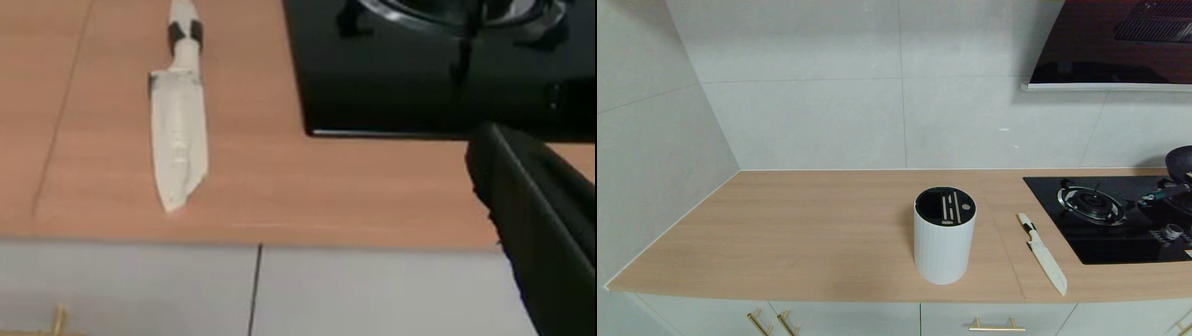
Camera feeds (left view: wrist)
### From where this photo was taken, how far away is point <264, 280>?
That's 53.1 cm.

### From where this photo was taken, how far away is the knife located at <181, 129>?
That's 51.0 cm.

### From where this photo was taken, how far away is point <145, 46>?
That's 60.6 cm.

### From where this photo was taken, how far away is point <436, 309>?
That's 57.7 cm.

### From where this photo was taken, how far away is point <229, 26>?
That's 64.9 cm.

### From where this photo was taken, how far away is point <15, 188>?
That's 45.5 cm.

